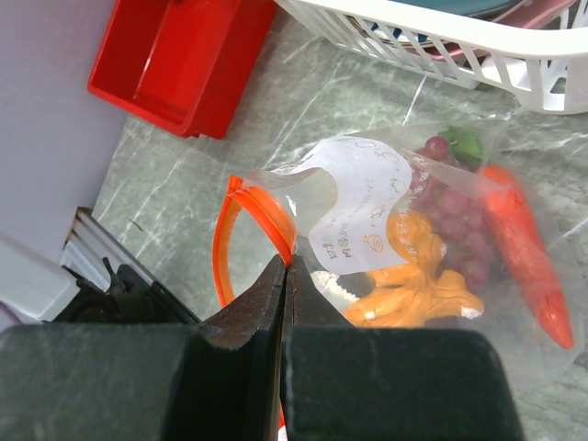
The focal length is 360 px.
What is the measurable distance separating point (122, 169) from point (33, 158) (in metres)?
0.14

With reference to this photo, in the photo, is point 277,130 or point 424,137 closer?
point 424,137

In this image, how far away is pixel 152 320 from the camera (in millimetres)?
526

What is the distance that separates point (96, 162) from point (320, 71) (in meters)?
0.49

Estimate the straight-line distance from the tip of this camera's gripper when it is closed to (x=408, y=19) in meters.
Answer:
0.17

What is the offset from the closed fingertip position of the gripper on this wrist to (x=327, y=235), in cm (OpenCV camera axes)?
(1.8, -1.1, 2.2)

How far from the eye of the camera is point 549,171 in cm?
30.4

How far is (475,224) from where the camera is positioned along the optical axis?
0.28 meters

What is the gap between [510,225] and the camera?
28.0 centimetres

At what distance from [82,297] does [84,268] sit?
0.27 m

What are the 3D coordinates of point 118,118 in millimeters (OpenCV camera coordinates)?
(-354, -195, 692)

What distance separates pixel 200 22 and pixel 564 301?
609mm

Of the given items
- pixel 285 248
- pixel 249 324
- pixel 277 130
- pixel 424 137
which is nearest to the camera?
pixel 249 324

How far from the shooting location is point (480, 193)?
0.944ft

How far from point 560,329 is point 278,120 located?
0.37m

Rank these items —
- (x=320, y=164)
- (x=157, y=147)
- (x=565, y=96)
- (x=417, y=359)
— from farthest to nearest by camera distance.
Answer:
(x=157, y=147)
(x=565, y=96)
(x=320, y=164)
(x=417, y=359)

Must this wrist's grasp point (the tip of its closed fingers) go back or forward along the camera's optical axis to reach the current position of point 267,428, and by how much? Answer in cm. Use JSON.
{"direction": "back", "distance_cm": 7.3}

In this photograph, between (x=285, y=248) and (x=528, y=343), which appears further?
(x=528, y=343)

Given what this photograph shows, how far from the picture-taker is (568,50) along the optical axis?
0.556 ft

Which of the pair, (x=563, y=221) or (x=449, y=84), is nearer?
(x=563, y=221)

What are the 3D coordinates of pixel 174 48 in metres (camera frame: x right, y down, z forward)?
(-0.215, -0.290, 0.607)

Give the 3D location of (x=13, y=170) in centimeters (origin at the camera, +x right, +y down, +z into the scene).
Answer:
(-48.4, -8.2, 59.9)

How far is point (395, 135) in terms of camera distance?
371 mm

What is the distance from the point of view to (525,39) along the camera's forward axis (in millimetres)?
181

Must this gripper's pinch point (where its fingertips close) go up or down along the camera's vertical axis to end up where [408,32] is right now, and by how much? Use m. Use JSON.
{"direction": "up", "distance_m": 0.153}

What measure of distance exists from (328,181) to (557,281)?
22.1 cm

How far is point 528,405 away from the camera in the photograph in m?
0.29
